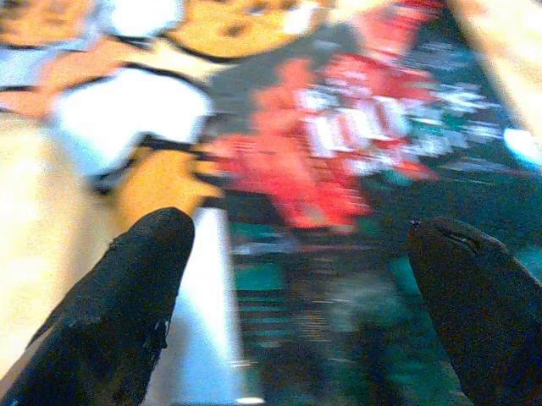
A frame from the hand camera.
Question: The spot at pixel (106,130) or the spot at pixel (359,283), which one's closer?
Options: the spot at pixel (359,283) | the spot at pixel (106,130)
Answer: the spot at pixel (359,283)

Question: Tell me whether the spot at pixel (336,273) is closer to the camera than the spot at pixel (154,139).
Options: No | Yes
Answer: Yes

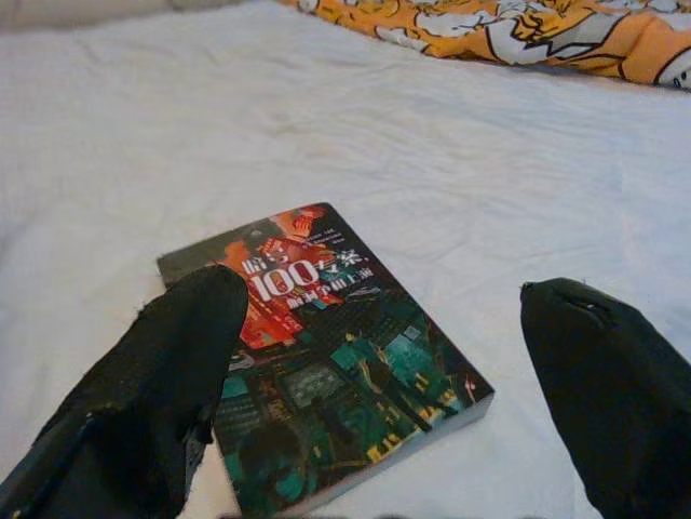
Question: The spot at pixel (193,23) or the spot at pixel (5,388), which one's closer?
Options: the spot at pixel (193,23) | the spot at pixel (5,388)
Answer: the spot at pixel (5,388)

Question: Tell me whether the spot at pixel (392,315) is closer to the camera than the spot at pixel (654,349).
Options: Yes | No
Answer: No

